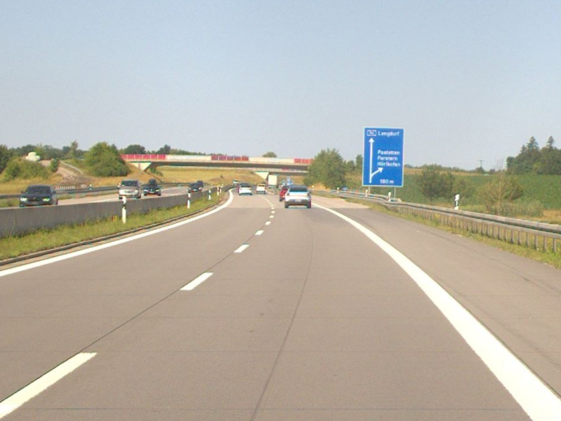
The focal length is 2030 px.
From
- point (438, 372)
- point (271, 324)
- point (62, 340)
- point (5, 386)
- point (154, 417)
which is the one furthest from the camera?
point (271, 324)

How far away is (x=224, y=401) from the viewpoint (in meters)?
14.4

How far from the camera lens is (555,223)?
159 feet

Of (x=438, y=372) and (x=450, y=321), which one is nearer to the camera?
(x=438, y=372)

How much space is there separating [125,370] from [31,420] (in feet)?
11.8

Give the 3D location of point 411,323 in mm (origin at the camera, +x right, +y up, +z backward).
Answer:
(1435, -1239, -22246)

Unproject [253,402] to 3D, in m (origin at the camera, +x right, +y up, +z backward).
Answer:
(-0.19, -1.34, -14.31)

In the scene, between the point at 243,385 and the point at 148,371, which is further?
the point at 148,371

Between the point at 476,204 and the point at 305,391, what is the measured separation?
61099 millimetres

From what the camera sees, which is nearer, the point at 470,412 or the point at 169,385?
the point at 470,412

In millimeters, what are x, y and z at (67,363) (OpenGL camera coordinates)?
(-1811, -1292, -17358)

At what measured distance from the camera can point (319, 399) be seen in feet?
47.5

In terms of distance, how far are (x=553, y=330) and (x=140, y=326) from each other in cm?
446

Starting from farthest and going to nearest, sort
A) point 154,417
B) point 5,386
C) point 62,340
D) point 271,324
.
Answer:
1. point 271,324
2. point 62,340
3. point 5,386
4. point 154,417

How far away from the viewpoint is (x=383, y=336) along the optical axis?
20235 millimetres

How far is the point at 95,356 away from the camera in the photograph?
1817 centimetres

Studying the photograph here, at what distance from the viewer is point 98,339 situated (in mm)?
19890

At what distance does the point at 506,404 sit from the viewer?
14100mm

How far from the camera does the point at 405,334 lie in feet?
68.0

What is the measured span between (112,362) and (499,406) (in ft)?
14.7

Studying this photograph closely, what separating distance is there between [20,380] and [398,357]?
380 centimetres

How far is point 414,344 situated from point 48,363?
3.73 metres

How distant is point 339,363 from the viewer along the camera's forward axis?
17.4 m
